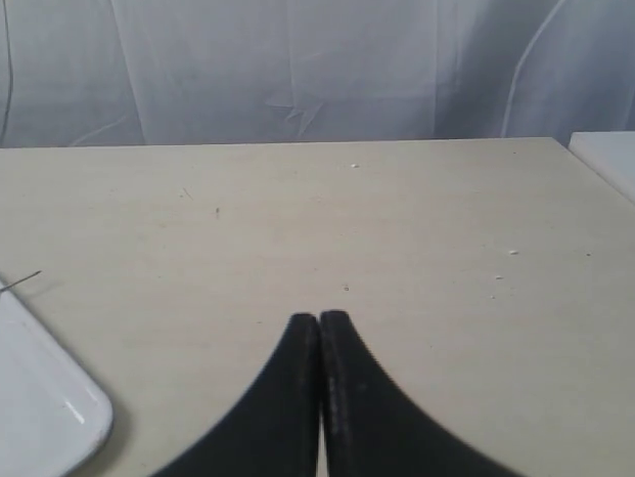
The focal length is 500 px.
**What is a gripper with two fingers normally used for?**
It is used for grasping and holding objects.

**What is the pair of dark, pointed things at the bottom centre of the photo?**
They are the fingers of the gripper.

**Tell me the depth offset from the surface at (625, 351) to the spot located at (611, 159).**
24.4cm

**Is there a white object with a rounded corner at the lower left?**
Yes, a white object with a rounded corner is at the lower left.

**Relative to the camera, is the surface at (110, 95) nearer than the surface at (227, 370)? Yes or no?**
no

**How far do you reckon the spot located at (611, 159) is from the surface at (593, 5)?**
24.6cm

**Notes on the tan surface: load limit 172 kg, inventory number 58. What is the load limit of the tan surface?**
The load limit of the tan surface is 172 kg.

